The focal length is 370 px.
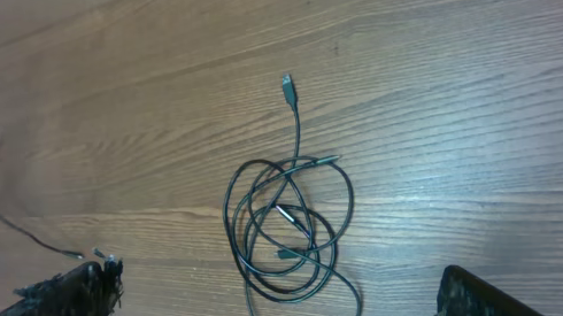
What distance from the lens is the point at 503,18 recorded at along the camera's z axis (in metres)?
0.39

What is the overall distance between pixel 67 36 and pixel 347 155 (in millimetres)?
606

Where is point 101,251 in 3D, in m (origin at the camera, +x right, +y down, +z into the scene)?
(-0.290, 0.150, 0.602)

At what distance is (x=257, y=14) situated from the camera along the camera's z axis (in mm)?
520

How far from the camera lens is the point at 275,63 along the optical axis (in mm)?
499

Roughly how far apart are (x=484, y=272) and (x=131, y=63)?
0.58 metres

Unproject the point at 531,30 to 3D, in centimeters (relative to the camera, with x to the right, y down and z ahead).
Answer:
(25.4, -13.0, 37.3)

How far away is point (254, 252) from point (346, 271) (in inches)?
4.77

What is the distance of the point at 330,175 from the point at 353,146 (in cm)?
4.4

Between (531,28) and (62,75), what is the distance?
74.6cm

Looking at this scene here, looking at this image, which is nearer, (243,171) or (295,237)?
(295,237)

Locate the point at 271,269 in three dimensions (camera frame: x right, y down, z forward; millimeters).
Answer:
(-12, 139, 470)

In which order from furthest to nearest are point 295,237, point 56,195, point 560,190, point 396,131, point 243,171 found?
point 56,195, point 243,171, point 295,237, point 396,131, point 560,190

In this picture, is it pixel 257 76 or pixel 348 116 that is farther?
pixel 257 76

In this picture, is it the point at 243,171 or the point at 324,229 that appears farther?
the point at 243,171

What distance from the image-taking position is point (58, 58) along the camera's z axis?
71.2 centimetres

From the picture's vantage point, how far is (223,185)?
514 millimetres

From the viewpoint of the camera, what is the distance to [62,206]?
0.66 metres

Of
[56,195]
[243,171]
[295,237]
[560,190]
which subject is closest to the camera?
[560,190]

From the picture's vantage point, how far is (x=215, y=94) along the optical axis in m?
0.54

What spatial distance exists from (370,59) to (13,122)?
28.68 inches

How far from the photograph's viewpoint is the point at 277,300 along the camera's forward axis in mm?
439

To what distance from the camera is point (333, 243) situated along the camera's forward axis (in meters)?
0.44
